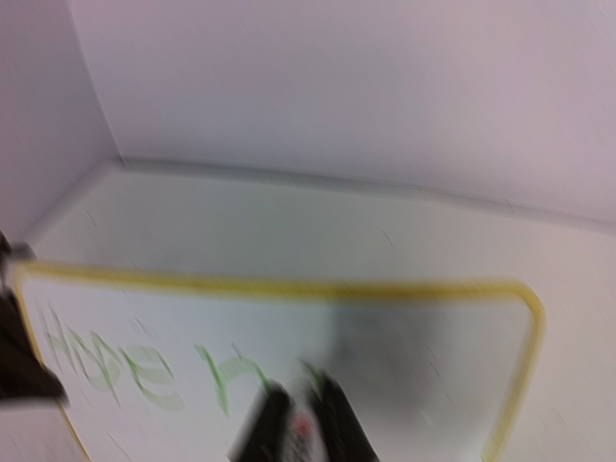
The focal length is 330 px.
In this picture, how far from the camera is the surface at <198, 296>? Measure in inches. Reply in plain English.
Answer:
5.5 inches or so.
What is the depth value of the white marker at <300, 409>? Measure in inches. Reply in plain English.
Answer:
About 3.0 inches from the camera.
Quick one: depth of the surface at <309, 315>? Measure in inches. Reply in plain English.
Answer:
About 5.2 inches from the camera.
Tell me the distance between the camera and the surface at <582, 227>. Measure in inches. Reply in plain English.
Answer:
Looks like 15.8 inches.
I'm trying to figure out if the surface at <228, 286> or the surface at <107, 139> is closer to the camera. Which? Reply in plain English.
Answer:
The surface at <228, 286> is closer to the camera.
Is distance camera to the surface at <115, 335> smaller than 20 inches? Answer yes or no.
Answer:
Yes
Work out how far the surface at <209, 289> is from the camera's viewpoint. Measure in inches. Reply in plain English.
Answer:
Approximately 5.4 inches.
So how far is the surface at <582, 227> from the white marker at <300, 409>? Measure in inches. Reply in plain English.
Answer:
22.1 inches
